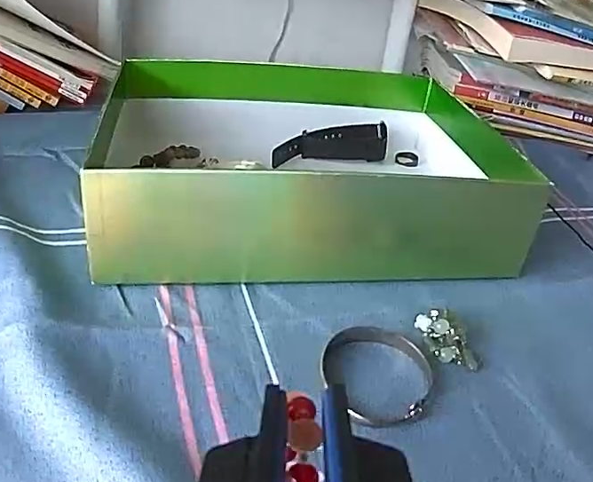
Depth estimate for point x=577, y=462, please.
~8.9 in

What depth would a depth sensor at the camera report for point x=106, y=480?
~7.6 in

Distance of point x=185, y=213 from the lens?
~10.9 in

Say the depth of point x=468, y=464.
~8.8 in

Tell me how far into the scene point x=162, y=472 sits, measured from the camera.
~7.9 in

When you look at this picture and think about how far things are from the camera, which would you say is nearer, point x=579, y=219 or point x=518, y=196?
point x=518, y=196

